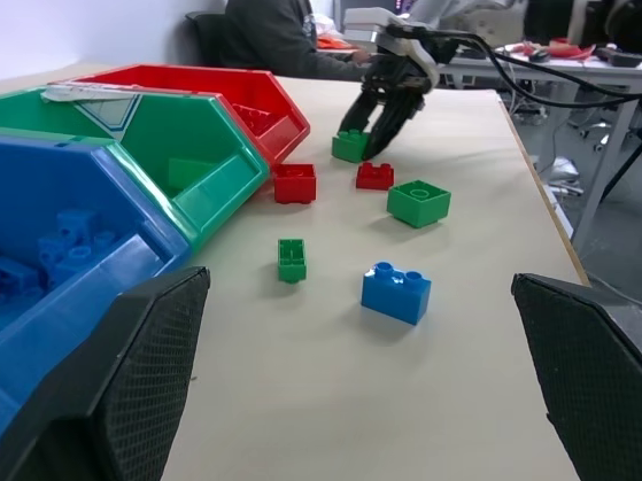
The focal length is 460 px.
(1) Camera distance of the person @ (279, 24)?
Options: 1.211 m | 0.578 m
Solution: 1.211 m
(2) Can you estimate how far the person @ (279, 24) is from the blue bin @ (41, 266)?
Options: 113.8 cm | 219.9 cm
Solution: 113.8 cm
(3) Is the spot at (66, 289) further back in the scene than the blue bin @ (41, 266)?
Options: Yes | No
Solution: No
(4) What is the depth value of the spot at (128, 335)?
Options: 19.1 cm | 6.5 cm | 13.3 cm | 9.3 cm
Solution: 6.5 cm
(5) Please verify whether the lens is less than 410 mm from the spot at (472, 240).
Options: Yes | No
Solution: Yes
